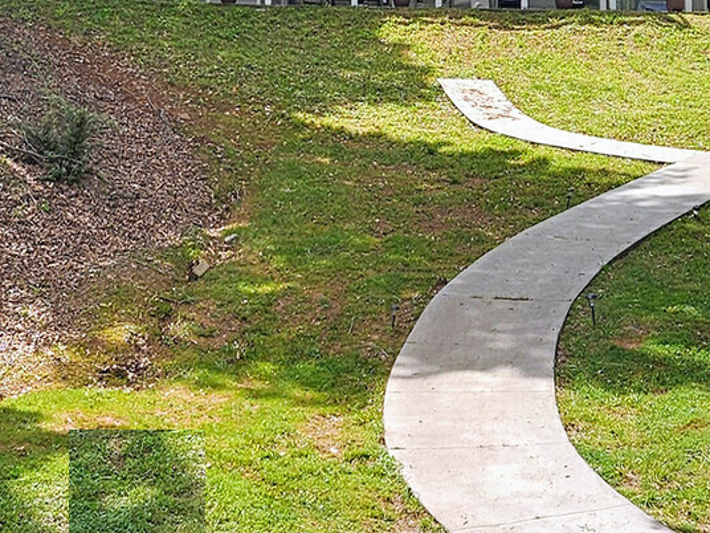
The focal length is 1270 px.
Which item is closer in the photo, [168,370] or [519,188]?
[168,370]

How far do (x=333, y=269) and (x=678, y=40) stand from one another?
14298 millimetres

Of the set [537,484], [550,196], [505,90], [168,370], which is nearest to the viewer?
[537,484]

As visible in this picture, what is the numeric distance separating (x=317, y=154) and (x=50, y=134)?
4.21 m

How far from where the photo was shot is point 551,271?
13.3 m

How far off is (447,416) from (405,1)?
20.3 m

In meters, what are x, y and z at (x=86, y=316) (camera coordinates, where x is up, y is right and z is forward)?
(-0.47, -2.56, 12.04)

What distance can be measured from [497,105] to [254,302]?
9669 mm

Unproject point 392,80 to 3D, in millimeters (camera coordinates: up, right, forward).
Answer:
(3330, 671, 22567)

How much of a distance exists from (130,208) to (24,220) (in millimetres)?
1629

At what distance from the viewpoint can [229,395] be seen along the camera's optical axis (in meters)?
10.5

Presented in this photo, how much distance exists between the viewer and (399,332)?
11.9 m

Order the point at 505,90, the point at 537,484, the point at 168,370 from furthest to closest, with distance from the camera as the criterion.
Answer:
the point at 505,90 → the point at 168,370 → the point at 537,484

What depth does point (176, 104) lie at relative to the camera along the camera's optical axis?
1994 cm

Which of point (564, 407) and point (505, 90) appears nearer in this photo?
point (564, 407)

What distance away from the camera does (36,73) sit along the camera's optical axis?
18785 mm

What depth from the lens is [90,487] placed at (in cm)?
844

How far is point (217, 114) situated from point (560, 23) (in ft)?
33.0

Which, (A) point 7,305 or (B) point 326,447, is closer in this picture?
(B) point 326,447

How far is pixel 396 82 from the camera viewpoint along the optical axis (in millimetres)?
22403

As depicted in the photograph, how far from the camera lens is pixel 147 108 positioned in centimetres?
1924

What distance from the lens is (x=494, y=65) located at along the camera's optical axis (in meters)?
23.9

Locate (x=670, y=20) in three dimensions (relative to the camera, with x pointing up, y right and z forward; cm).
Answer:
(519, 665, 2683)
